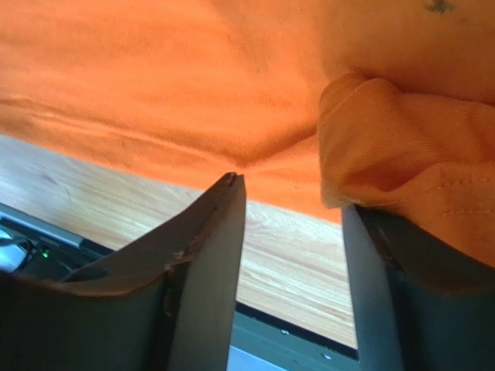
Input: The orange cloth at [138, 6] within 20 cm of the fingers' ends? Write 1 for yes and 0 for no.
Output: 1
